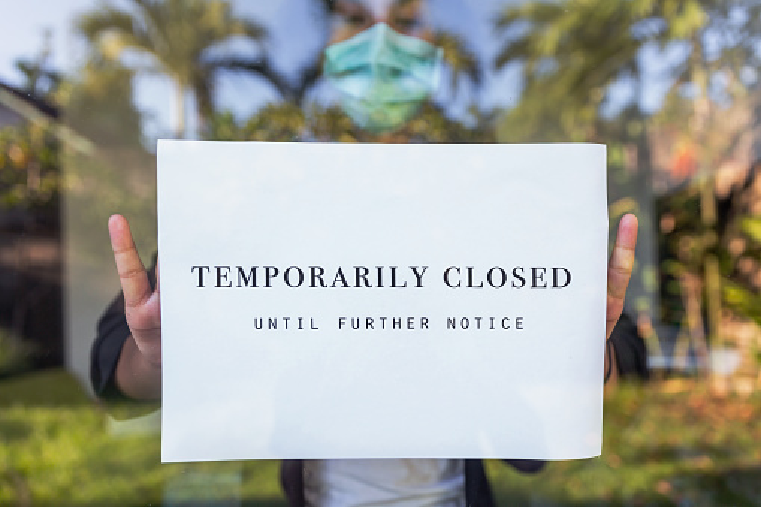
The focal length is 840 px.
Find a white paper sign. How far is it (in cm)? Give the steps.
Pixel: (383, 298)
Edge pixels: (163, 302), (603, 298)
Size in pixels = sqrt((603 - 163)^2 + (302 - 298)^2) = 440 px
True size: about 32.3 cm
Distance from the camera = focal length * true size / size in pixels = 840 * 32.3 / 440 = 61.7 cm
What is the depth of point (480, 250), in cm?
61.6
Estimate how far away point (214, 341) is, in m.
0.614
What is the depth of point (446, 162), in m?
0.614
